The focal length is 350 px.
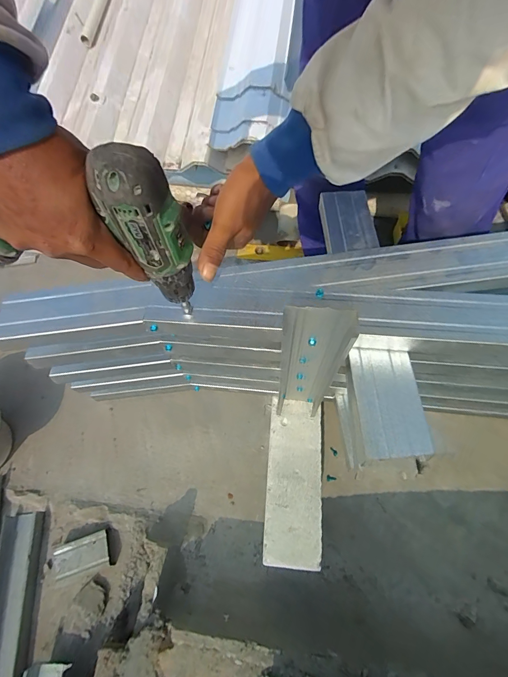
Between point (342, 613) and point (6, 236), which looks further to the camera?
point (342, 613)

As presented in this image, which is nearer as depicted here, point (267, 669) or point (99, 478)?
point (267, 669)

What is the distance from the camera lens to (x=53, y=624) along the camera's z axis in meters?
0.717

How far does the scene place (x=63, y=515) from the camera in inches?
31.80

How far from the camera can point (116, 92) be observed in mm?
958

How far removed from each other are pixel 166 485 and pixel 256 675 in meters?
0.398

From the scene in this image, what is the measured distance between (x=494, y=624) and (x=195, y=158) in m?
1.169

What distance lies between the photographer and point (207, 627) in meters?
0.647

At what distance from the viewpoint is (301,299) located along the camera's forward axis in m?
0.454

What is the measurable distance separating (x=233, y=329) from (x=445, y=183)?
0.375 m

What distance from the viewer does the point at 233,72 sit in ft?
2.881

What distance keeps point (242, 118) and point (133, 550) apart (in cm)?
100.9

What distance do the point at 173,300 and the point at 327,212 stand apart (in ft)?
1.097

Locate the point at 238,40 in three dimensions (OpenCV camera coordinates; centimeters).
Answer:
(-3.9, -76.8, 90.7)

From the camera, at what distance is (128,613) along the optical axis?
0.692 metres

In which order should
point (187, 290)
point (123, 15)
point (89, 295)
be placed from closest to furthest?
point (187, 290) < point (89, 295) < point (123, 15)

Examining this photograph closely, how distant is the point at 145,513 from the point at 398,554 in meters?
0.564

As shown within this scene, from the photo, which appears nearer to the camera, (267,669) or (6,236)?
(6,236)

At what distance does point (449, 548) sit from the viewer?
0.763 m

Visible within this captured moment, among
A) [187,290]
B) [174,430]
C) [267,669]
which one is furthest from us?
[174,430]

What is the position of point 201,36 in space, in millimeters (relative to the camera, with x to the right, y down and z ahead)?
(-150, -866, 1007)

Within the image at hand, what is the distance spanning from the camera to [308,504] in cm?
62.9

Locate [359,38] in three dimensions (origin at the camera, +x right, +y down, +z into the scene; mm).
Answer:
(86, -243, 285)
